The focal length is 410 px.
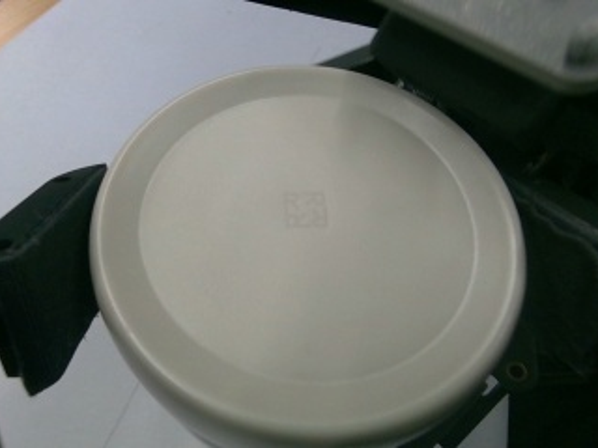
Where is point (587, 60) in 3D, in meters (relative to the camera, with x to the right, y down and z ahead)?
(0.055, -0.031, 0.081)

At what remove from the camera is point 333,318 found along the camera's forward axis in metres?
0.067

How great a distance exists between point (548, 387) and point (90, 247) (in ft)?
0.845

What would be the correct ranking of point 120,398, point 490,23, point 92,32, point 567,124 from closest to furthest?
point 490,23 → point 567,124 → point 120,398 → point 92,32

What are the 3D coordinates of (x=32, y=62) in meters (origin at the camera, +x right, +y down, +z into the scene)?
(-0.262, -0.159, 0.379)

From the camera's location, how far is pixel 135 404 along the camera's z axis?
0.717 ft

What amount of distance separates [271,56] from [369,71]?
29.8 cm

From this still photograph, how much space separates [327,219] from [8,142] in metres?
0.352

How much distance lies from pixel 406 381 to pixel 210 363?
30 mm

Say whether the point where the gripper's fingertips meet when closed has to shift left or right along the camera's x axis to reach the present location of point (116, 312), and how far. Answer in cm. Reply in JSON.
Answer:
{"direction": "left", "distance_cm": 2.7}

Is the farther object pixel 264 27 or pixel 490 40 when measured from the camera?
pixel 264 27

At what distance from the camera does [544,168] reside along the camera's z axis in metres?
0.119

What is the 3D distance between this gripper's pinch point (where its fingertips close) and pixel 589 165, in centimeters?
8.2

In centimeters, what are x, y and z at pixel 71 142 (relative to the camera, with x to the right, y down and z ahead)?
(-18.8, -6.7, 32.3)

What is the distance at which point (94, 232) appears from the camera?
70 mm

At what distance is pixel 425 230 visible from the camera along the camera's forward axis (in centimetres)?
7.6

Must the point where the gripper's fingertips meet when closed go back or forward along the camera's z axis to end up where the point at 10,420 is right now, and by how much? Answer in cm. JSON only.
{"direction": "forward", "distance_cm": 10.0}

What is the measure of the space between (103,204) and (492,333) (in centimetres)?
7.0

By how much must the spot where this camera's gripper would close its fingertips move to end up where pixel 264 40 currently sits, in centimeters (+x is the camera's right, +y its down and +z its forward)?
(-3.4, -18.9, 31.7)

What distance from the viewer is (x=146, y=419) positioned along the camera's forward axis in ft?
0.706

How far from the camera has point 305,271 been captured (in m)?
0.071

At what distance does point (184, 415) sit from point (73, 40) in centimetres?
46.2

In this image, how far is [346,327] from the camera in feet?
0.219

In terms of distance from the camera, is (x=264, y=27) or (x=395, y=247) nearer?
(x=395, y=247)

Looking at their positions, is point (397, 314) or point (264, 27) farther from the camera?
point (264, 27)

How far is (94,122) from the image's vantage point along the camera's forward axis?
33.8 centimetres

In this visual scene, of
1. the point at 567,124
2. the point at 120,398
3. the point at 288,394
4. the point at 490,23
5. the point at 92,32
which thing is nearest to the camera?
the point at 288,394
